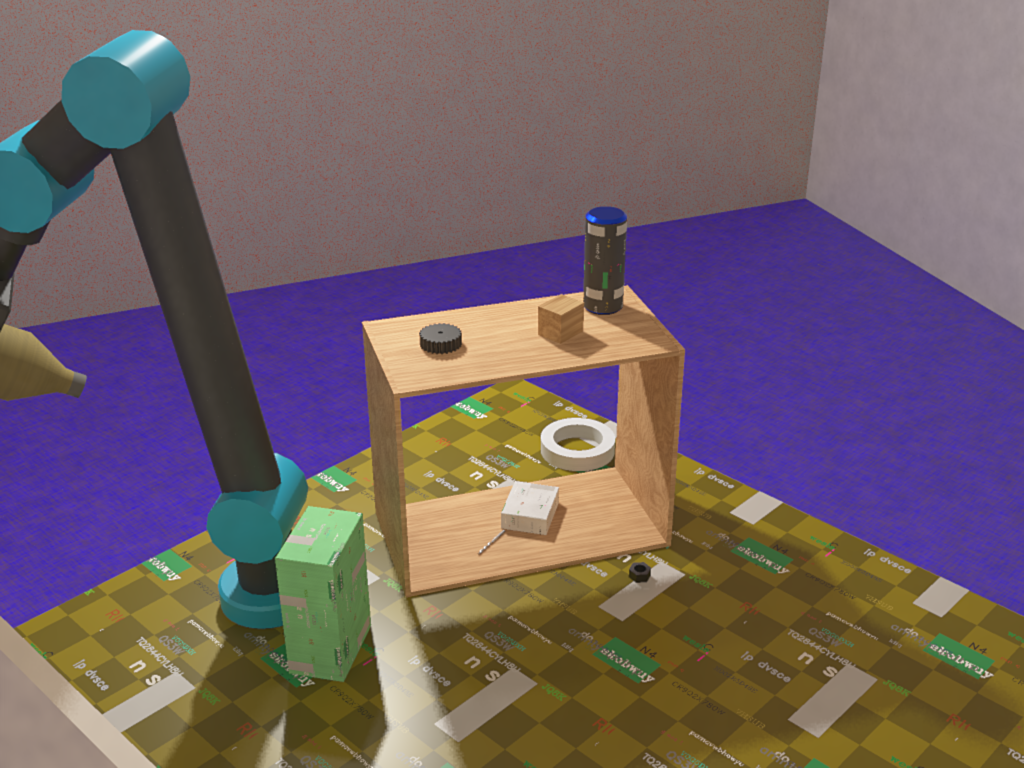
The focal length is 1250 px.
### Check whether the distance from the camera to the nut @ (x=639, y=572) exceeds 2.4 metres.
no

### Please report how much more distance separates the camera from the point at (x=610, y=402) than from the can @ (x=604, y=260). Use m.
1.94

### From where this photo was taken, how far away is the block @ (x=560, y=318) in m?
1.55

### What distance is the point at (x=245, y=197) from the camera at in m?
4.03

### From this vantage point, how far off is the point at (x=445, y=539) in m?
1.71

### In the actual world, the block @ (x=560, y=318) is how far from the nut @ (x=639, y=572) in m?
0.35

